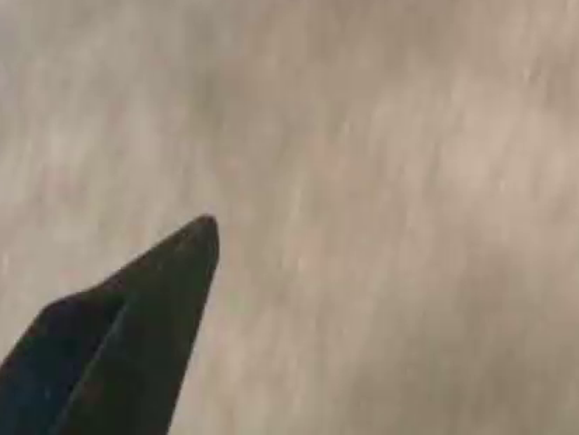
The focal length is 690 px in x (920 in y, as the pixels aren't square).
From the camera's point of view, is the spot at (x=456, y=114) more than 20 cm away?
yes

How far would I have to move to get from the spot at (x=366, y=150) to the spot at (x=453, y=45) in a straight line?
7.1 cm or so.

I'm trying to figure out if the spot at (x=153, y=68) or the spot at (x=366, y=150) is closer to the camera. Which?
The spot at (x=366, y=150), it seems.

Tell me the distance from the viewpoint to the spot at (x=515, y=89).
34.7 cm or so.

